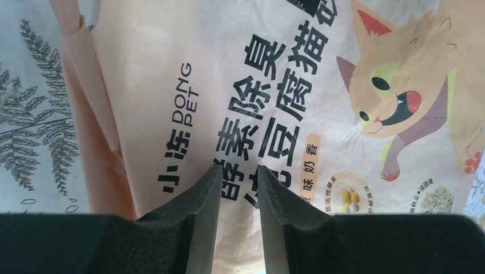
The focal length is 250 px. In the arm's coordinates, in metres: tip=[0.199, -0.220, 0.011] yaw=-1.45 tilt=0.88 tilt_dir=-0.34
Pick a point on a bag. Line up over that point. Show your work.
Bag: at (324, 89)
Spot straight below the gripper: (236, 168)
Offset right in the image: about 0.059 m
Offset up in the image: about 0.050 m
Image right, in the arm's axes = (cos(yaw), sin(yaw)) = (cos(-1.45), sin(-1.45)) = (0.121, -0.993)
Image up, in the arm's axes = (-sin(yaw), cos(yaw)) = (0.993, 0.121)
Move = offset right * image right + offset up * image up = 0.059 * (0.121, -0.993) + 0.050 * (0.993, 0.121) = (0.057, -0.053) m
New position = tip + move = (0.199, -0.220) + (0.057, -0.053) = (0.256, -0.273) m
Distance to move = sqrt(0.057^2 + (-0.053)^2) = 0.078 m
Lined up before moving (within 0.02 m)? 0.078 >= 0.02, so no
